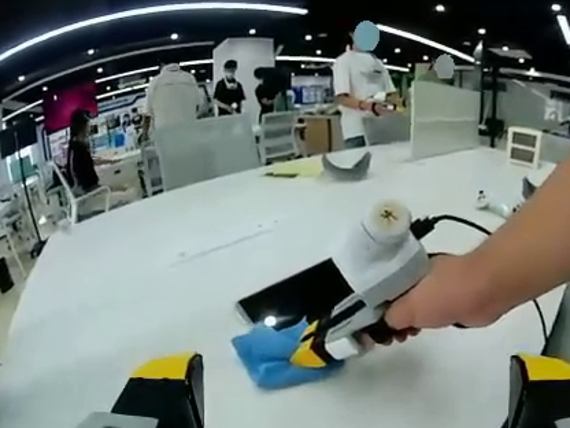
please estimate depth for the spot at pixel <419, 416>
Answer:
21 cm
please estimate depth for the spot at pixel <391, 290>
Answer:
22 cm
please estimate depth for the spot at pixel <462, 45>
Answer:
442 cm
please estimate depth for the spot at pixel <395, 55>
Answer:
524 cm
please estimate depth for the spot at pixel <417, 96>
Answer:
111 cm
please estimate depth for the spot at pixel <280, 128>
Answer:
325 cm
